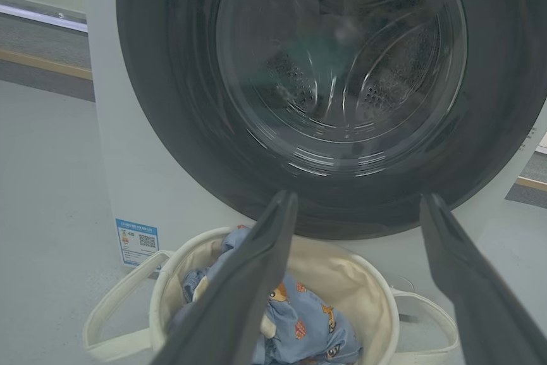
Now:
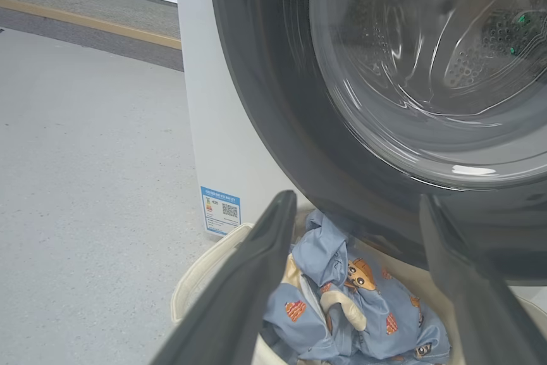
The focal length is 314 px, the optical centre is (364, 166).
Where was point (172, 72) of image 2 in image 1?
[86, 104]
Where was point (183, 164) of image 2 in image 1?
[98, 198]
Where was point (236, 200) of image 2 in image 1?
[153, 230]
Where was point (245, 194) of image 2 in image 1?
[162, 223]
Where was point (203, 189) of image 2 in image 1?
[119, 221]
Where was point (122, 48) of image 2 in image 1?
[32, 79]
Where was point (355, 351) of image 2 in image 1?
[270, 360]
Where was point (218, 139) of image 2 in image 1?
[133, 171]
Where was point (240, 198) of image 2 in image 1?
[157, 228]
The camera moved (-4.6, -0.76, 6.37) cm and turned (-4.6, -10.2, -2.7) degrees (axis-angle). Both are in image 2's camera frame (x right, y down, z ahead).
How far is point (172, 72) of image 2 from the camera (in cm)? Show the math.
In image 1: (86, 104)
Lens distortion: too large to triangulate
Depth ≈ 110.6 cm
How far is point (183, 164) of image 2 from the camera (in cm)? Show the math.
In image 1: (98, 198)
Lens distortion: small
Corrected for the turn = (98, 198) rotated by (4.6, 10.2, 2.7) degrees = (182, 161)
Parallax in y = 161 − 164 = -3 px, too small to triangulate
Depth ≈ 74.0 cm
